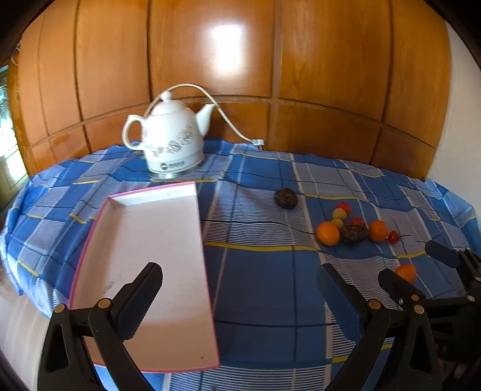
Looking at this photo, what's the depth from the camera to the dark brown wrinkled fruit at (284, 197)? 318 millimeters.
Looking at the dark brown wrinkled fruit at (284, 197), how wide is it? 41 millimeters.
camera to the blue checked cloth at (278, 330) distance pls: 164 millimeters.
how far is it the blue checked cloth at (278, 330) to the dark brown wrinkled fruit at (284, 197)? 219 millimeters.
